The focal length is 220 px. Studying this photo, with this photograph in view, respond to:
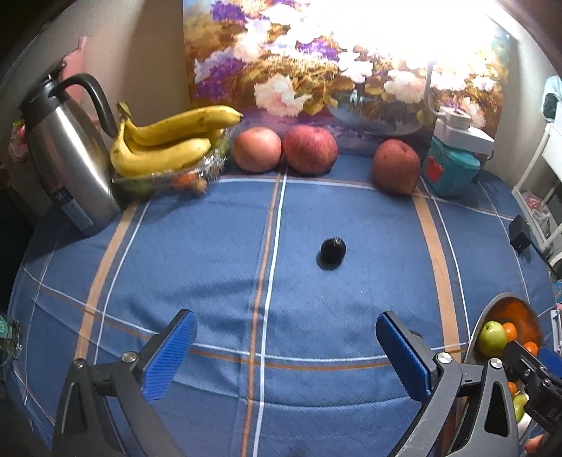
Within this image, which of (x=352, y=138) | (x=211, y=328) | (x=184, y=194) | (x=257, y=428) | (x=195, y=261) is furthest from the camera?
(x=352, y=138)

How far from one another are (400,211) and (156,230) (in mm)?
328

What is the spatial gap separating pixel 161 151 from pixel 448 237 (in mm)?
415

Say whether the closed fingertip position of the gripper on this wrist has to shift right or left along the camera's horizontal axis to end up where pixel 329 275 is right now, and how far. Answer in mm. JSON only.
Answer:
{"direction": "right", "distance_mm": 46}

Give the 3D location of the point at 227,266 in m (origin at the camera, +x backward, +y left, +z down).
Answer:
(-0.220, 0.060, 0.020)

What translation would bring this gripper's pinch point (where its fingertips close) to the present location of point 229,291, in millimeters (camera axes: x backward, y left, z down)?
(-75, 54, 9)

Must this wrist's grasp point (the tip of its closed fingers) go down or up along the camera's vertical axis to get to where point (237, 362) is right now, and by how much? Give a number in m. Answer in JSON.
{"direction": "down", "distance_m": 0.066}

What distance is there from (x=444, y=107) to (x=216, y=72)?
0.354m

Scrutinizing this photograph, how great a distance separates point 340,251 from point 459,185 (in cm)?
26.2

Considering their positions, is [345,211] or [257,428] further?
[345,211]

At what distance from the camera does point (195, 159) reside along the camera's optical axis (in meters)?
0.244

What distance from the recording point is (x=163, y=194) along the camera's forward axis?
283 millimetres

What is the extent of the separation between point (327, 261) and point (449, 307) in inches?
6.25

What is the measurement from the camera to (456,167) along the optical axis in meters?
0.232

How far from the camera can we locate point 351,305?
196 mm

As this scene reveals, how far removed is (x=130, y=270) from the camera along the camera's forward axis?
216mm

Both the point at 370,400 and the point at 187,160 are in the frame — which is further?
the point at 187,160

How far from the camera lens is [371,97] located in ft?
0.833

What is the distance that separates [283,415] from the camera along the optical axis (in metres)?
0.142

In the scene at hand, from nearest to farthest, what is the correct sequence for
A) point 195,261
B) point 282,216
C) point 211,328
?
point 211,328
point 195,261
point 282,216

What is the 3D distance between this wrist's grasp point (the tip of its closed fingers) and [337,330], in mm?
84

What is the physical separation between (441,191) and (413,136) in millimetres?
105

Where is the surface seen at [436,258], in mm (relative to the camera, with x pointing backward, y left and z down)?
(-221, -189, 14)

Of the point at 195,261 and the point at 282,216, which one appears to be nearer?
the point at 195,261

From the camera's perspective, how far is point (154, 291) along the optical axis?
0.202 meters

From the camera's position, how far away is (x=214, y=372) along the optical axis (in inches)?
6.37

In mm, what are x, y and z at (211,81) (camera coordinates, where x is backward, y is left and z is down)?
(-249, 114, -259)
